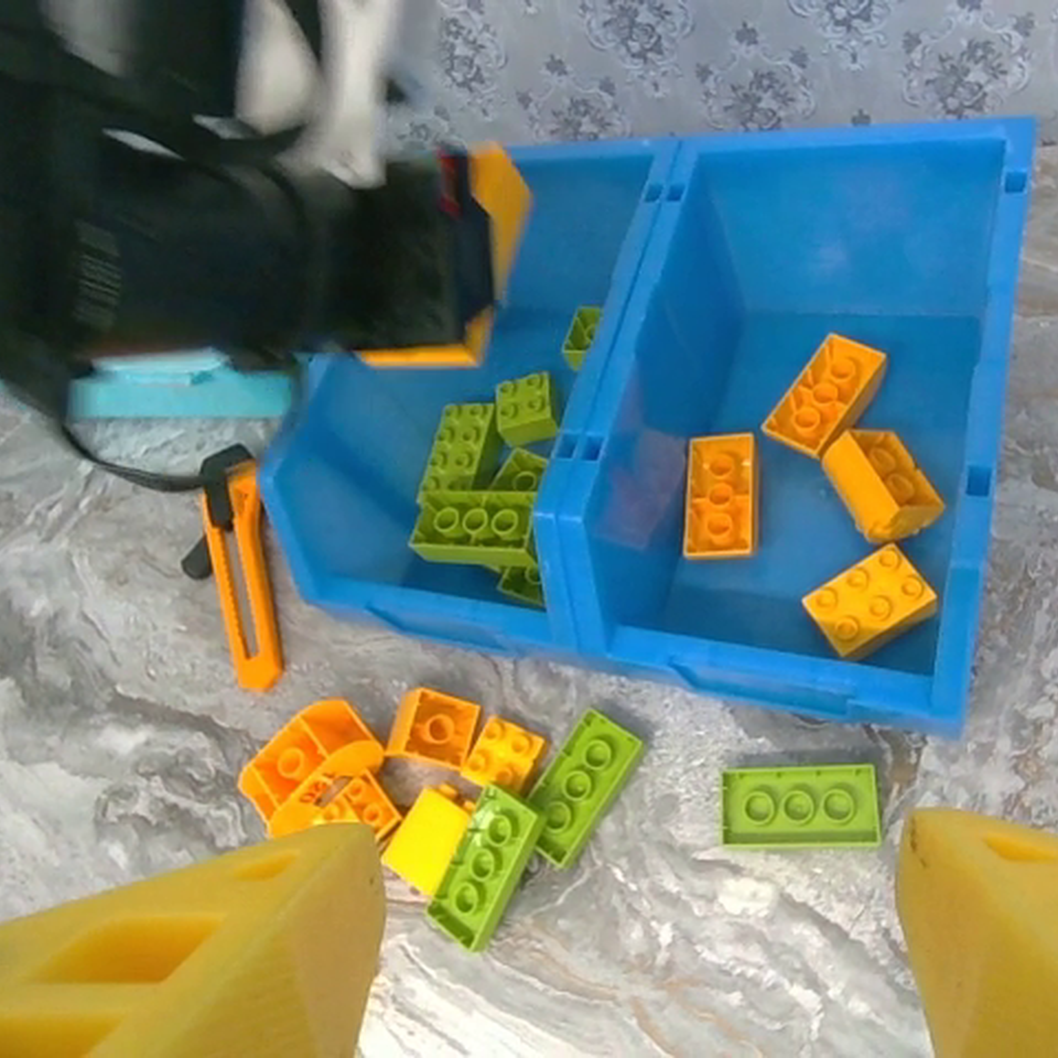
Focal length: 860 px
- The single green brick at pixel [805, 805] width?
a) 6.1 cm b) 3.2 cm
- b) 3.2 cm
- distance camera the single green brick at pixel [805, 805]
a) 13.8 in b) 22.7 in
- a) 13.8 in
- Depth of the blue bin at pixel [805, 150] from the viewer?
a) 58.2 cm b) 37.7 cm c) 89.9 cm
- b) 37.7 cm
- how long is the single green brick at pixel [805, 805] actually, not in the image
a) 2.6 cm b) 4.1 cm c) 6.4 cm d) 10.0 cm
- c) 6.4 cm
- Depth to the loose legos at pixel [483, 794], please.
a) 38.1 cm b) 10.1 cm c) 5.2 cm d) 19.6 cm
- a) 38.1 cm
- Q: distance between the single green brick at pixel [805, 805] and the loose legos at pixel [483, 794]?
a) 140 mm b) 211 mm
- a) 140 mm
